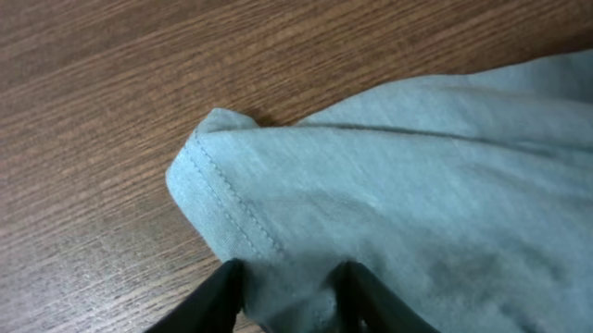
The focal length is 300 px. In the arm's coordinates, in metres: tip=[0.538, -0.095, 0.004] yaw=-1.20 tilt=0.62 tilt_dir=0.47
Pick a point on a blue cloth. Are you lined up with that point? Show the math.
Blue cloth: pixel (424, 181)
Where the gripper would land if lowered vertically: (293, 274)
Gap right in the image ≈ 0.044 m
Gap up in the image ≈ 0.030 m
Image right, in the arm's axes = (cos(yaw), sin(yaw)) = (cos(-1.20), sin(-1.20)) = (0.362, -0.932)
Image up, in the arm's axes = (-sin(yaw), cos(yaw)) = (0.932, 0.362)
Move = gap right × image right + gap up × image up = 0.044 × (0.362, -0.932) + 0.030 × (0.932, 0.362) = (0.044, -0.030) m
New position = tip + move = (0.538, -0.095) + (0.044, -0.030) = (0.582, -0.125) m
Distance to move = √(0.044² + (-0.030)²) = 0.053 m
Lined up (within 0.02 m)? 0.053 ≥ 0.02, so no
